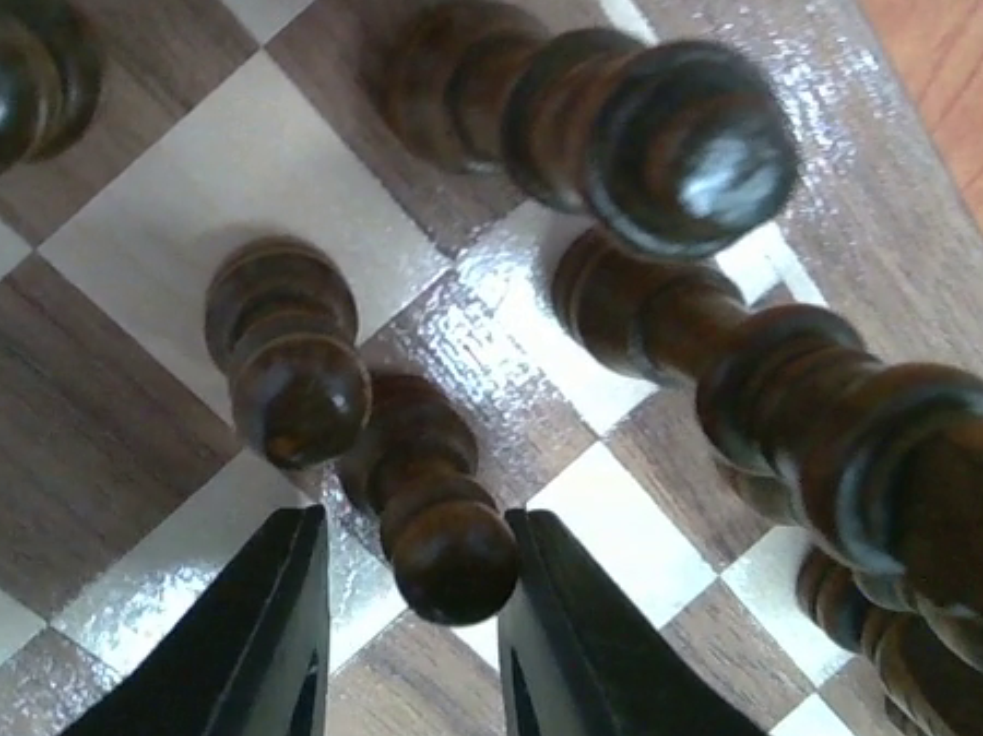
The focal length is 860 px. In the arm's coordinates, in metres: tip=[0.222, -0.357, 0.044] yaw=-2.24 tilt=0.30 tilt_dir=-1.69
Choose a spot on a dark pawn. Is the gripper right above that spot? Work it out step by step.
Dark pawn: at (446, 538)
Going straight down, the gripper lands at: (403, 528)
Error right in the picture ≈ -0.002 m
Error up in the picture ≈ 0.015 m
Picture right, in the arm's axes = (cos(yaw), sin(yaw)) = (cos(-2.24), sin(-2.24)) = (-0.620, -0.784)
Picture up, in the arm's axes = (-sin(yaw), cos(yaw)) = (0.784, -0.620)
Move = error right · picture right + error up · picture up = -0.002 · (-0.620, -0.784) + 0.015 · (0.784, -0.620) = (0.013, -0.008) m
Target = tip + move = (0.222, -0.357) + (0.013, -0.008) = (0.235, -0.365) m
Distance to move = √(0.013² + (-0.008)²) = 0.015 m
Lined up (within 0.02 m)? 0.015 < 0.02, so yes
